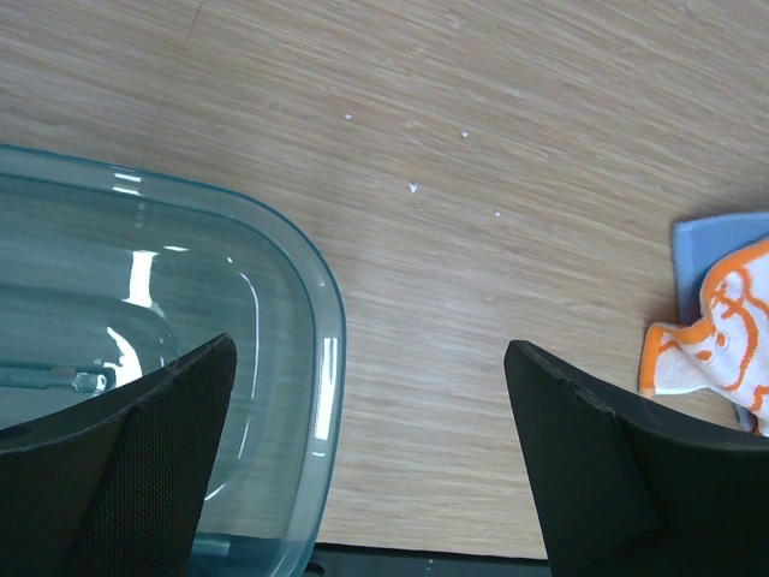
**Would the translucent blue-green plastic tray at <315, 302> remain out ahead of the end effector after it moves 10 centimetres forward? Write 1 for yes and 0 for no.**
0

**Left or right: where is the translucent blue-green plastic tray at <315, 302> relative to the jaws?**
Left

